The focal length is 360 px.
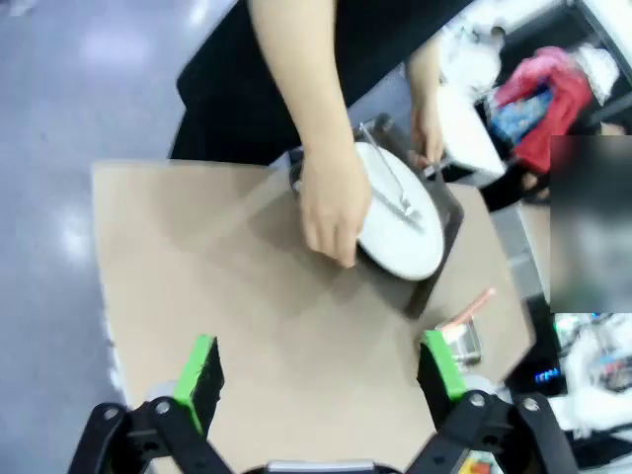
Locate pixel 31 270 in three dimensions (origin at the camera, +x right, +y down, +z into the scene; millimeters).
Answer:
(-991, 96, 969)

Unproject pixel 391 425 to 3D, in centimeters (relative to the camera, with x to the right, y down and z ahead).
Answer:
(13.4, 32.1, 56.6)

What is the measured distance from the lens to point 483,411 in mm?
86

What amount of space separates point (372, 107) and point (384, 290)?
7.936 ft

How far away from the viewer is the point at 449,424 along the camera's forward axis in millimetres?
83

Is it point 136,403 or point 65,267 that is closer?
point 136,403

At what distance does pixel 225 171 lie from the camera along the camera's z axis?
0.552m

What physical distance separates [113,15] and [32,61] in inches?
23.56

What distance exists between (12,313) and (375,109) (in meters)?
2.770

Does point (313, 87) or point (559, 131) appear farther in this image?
point (559, 131)

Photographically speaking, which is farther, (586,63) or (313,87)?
(586,63)

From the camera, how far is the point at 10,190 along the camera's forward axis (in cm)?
98.8

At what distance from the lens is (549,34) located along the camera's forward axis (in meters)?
3.226

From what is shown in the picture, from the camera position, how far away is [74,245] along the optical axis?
43.63 inches

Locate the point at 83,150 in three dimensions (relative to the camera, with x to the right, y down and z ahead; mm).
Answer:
(-959, -380, 1234)

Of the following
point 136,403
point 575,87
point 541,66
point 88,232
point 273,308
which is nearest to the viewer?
point 136,403

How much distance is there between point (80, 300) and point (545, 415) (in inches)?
52.38

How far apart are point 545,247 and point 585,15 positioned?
10.823ft

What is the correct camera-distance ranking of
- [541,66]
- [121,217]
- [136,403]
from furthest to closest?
[541,66] → [121,217] → [136,403]

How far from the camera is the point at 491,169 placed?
1.452 metres

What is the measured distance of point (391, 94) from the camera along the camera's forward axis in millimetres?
3101

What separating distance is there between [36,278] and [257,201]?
982 mm

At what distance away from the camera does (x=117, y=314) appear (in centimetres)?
38.1
